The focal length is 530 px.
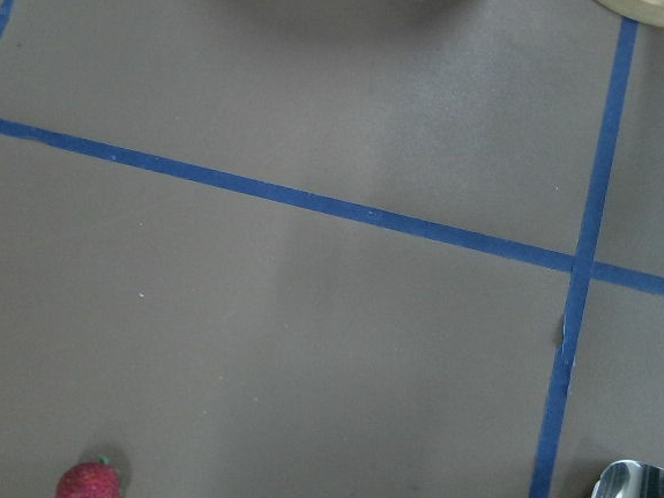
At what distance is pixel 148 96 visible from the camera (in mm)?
342

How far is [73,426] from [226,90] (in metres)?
0.219

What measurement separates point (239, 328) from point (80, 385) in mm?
98

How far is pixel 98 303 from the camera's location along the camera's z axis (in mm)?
321

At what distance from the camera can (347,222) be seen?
31.6cm

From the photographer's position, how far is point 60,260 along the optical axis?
32.8cm

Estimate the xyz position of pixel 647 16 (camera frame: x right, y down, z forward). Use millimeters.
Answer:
(191, -141, 317)

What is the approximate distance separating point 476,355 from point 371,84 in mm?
173

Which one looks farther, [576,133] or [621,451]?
[576,133]

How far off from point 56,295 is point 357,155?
0.200 m

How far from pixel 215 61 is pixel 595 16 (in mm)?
239

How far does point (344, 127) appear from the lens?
1.069ft

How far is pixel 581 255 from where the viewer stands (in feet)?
0.982

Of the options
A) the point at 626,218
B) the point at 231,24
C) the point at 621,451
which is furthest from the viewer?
the point at 231,24

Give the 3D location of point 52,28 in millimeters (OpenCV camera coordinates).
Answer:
(-187, -148, 357)

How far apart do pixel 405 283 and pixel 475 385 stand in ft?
0.219

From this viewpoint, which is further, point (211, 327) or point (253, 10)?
point (253, 10)

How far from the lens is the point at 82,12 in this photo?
35.7 centimetres

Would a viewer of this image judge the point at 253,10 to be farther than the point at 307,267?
Yes

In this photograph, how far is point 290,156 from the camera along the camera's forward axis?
32.6 centimetres

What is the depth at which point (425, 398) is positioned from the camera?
294mm

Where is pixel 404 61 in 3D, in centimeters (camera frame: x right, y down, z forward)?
(4.5, -11.7, 33.0)

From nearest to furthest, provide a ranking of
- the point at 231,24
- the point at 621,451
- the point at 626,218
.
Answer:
the point at 621,451
the point at 626,218
the point at 231,24
